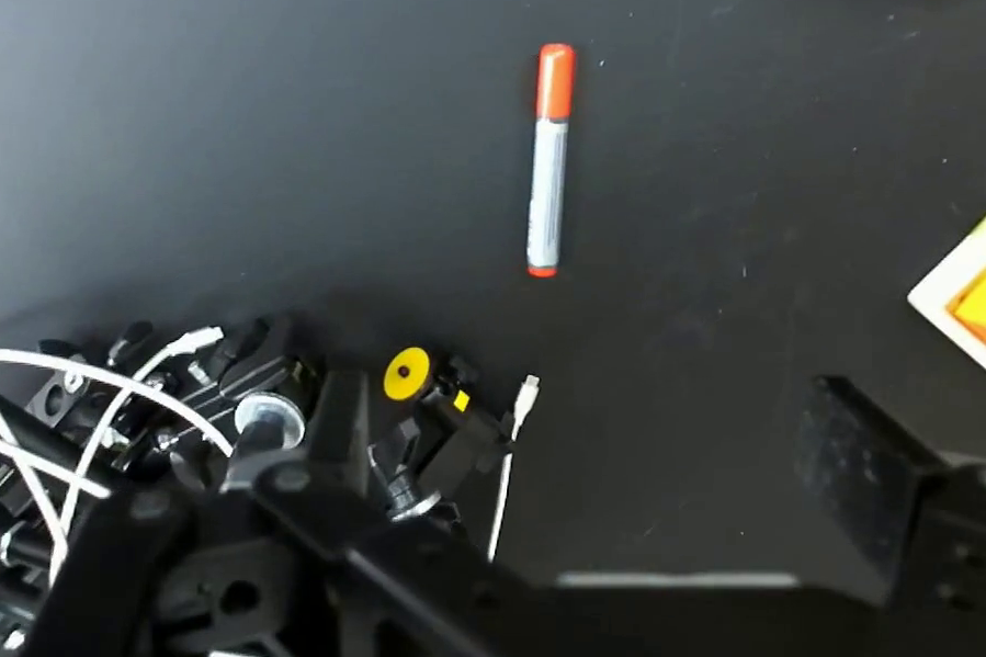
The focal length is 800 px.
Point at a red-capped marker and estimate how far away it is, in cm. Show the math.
Position in the image: (550, 160)
Edge pixels: (543, 277), (557, 44)
Size in the image = sqrt((557 - 543)^2 + (277 - 44)^2) = 233 px
Actual size ≈ 13.1 cm
Distance = focal length * actual size / size in the image = 800 * 13.1 / 233 = 45.0 cm
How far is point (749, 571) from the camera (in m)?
0.600
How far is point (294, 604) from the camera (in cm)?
11.6
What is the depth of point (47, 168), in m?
0.450
